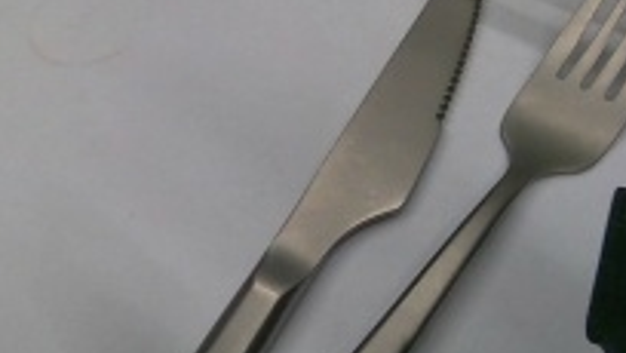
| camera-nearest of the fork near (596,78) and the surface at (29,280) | The surface at (29,280). |
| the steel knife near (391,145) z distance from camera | 162 mm. |
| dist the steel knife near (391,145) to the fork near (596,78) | 54 mm. |
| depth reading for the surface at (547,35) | 182 mm. |
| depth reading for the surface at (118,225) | 154 mm. |
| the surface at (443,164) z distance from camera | 161 mm. |
